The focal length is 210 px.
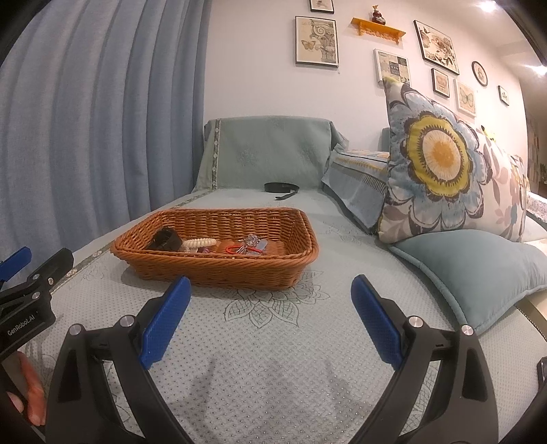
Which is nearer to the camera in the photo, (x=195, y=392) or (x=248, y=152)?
(x=195, y=392)

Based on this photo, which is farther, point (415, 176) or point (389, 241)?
point (389, 241)

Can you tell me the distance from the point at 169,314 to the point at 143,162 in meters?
0.874

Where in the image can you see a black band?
[281,187]

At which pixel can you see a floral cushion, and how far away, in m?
[441,164], 0.307 m

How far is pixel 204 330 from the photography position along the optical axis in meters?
0.192

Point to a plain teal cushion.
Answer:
(479, 263)

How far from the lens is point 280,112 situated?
1.273 metres

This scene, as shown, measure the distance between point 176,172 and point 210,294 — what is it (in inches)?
39.32

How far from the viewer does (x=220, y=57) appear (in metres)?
1.155

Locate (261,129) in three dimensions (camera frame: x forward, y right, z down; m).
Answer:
(1.181, -0.062, -0.556)

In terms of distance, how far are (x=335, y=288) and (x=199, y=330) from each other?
0.605 feet

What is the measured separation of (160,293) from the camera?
244 mm

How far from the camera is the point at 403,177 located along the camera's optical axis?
0.358m

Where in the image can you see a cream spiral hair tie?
[200,243]

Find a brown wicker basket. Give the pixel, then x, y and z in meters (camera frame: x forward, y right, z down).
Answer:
(219, 270), at (0.239, -0.062, 0.057)

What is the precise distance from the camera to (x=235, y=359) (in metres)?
0.160

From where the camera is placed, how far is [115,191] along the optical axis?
1.994 ft

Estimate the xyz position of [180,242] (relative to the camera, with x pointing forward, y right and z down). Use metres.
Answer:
(0.297, -0.138, 0.031)

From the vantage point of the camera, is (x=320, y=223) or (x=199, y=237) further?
(x=320, y=223)

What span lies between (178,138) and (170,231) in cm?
97.1

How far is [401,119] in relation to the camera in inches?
13.54
